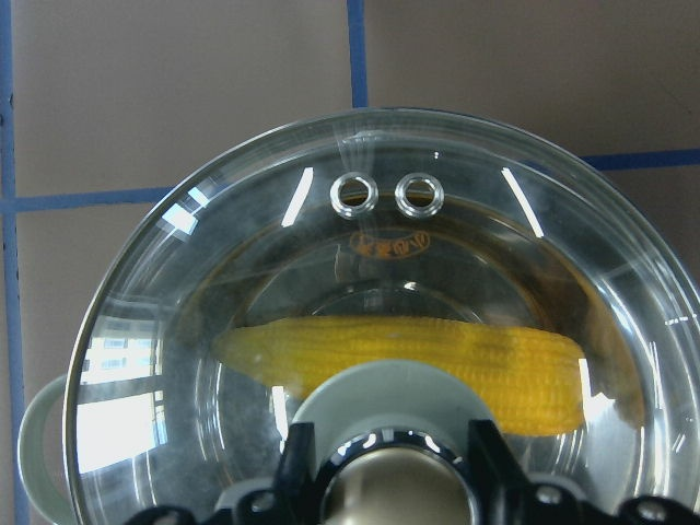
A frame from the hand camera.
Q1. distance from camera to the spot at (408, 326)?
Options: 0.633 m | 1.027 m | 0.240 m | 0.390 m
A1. 0.240 m

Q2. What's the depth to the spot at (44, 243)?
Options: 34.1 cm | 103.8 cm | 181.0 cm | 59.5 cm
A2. 34.1 cm

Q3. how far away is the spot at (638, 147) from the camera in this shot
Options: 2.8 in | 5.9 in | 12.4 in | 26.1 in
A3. 12.4 in

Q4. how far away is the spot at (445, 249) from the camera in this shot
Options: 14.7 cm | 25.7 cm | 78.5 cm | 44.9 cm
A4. 25.7 cm

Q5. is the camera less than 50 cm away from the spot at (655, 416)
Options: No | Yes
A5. Yes

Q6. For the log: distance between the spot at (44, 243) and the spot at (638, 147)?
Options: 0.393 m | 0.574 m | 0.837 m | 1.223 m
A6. 0.393 m

